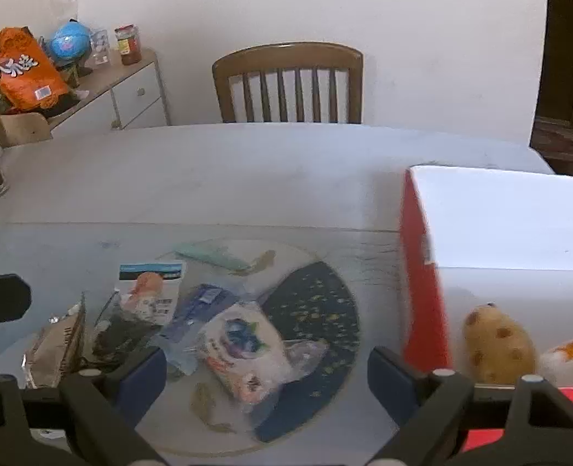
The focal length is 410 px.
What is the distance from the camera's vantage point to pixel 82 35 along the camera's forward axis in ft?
3.820

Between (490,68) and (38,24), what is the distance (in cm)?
151.0

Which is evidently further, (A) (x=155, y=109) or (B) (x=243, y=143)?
(A) (x=155, y=109)

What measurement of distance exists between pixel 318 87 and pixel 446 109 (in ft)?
1.419

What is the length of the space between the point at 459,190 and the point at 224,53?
1129 millimetres

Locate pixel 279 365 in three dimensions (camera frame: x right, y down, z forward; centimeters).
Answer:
(-0.5, 9.2, 27.3)

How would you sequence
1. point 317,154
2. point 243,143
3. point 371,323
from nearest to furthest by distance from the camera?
1. point 371,323
2. point 317,154
3. point 243,143

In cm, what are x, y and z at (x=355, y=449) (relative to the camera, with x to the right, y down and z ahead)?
(4.9, 14.9, 25.1)

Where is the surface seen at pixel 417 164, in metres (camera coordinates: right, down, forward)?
(0.188, -0.100, 0.559)

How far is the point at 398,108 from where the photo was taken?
1269 mm

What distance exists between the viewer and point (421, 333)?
24.9 cm

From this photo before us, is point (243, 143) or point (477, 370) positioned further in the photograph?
point (243, 143)

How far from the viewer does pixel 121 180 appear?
1.936 feet

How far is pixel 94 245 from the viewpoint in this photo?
46.5 cm

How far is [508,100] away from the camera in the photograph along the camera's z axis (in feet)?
3.828

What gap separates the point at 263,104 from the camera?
1.262m

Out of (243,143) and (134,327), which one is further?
(243,143)

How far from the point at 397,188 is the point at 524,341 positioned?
29.9 centimetres

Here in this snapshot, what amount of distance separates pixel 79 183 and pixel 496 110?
1.248m

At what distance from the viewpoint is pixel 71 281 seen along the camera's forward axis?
41.3 cm

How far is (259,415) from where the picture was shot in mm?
279

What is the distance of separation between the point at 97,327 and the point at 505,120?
135.8cm

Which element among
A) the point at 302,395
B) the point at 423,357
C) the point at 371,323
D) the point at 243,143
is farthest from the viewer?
the point at 243,143
